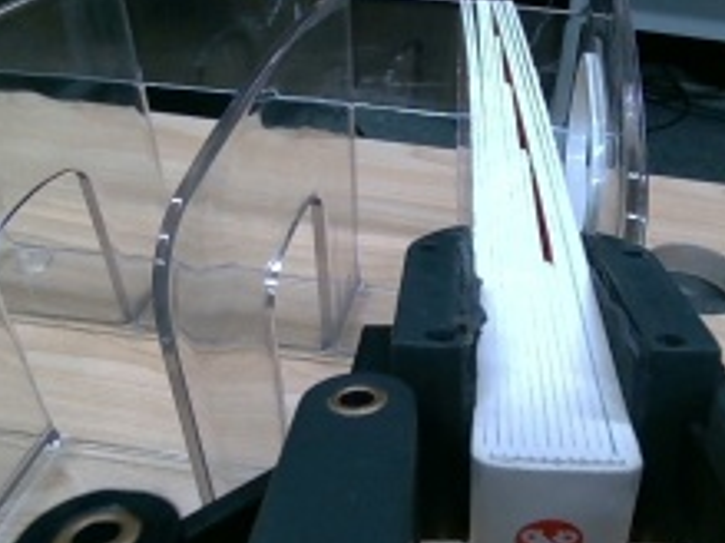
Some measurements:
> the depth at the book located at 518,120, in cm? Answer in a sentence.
The camera is separated from the book located at 518,120 by 15.8 centimeters.
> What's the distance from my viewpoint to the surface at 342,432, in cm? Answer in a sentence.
The distance from the camera to the surface at 342,432 is 6.8 centimeters.
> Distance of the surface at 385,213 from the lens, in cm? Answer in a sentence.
The surface at 385,213 sits 35.1 centimeters from the camera.
